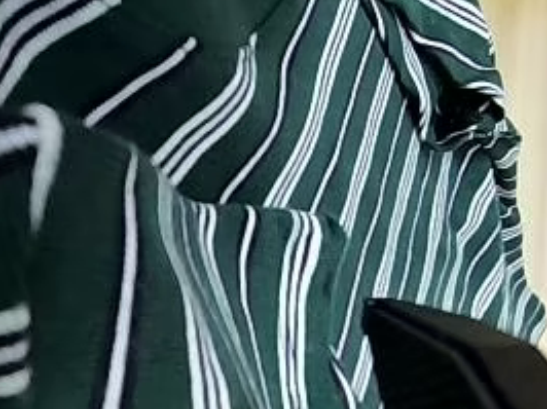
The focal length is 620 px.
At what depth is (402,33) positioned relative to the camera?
0.810 ft

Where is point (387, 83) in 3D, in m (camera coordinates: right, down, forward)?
(0.041, -0.044, 0.240)

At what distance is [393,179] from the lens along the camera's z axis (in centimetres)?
23.9

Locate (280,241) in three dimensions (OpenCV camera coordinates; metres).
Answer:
(0.002, 0.009, 0.155)

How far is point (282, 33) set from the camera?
0.181 meters

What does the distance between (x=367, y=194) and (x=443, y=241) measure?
0.262 feet

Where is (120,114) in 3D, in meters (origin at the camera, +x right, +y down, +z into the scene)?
(-0.029, -0.017, 0.116)

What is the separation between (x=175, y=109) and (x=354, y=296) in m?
0.091

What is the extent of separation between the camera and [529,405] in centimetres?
6.6

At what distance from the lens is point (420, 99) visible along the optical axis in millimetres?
257

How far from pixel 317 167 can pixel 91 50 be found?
3.59 inches

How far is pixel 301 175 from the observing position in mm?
178

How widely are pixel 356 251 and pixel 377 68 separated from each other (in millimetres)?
69

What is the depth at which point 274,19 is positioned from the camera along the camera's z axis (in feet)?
0.588

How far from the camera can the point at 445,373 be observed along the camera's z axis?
0.075 metres

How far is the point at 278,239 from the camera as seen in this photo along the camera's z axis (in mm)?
154

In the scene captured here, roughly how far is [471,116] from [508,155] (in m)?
0.048
